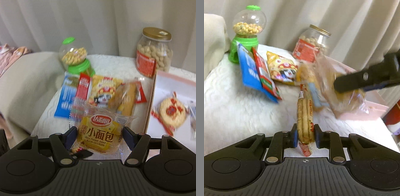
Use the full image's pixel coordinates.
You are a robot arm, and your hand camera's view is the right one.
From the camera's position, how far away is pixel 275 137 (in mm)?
86

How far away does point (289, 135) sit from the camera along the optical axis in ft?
0.328

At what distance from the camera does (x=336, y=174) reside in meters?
0.046

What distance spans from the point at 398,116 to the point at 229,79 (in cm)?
166.0

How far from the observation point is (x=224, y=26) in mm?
182

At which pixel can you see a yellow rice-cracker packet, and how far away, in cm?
(305, 114), 13.5 cm

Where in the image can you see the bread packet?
(345,101)

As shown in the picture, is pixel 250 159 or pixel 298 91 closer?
pixel 250 159

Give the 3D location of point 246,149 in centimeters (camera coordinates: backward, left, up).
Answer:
(-6.5, 3.8, -3.5)

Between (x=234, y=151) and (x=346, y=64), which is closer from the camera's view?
(x=234, y=151)

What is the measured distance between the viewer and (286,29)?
372 mm

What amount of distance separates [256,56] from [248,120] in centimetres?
13.6

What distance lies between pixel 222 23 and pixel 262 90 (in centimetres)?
20.0

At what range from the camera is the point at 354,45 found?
48.6cm

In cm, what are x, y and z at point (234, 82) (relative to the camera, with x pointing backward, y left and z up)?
(-19.4, 13.3, 3.0)

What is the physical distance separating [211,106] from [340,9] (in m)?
0.529

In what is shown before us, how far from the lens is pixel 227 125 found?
5.15 inches

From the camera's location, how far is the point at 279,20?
13.97 inches

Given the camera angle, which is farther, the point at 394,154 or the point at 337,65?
the point at 337,65

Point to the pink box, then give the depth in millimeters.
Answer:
(369, 105), 235 millimeters
